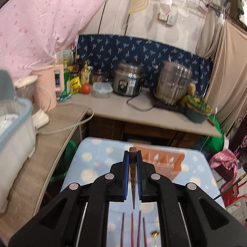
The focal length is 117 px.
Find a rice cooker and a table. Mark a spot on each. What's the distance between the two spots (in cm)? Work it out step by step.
Rice cooker: at (128, 80), depth ≈ 85.2 cm
Table: at (98, 152), depth ≈ 49.2 cm
Offset in the image plane ≈ 47.5 cm
Depth offset = 85.2 − 49.2 = 36.0 cm
Straight-line distance = √(offset in the image plane² + depth offset²) = √(47.5² + 36.0²) = 59.6 cm
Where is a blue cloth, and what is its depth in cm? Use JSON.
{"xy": [132, 49], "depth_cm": 95.4}
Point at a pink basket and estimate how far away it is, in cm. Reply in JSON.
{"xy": [163, 159], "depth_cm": 39.8}
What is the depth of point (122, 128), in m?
0.897
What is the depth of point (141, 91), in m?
1.144
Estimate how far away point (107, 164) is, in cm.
45.0
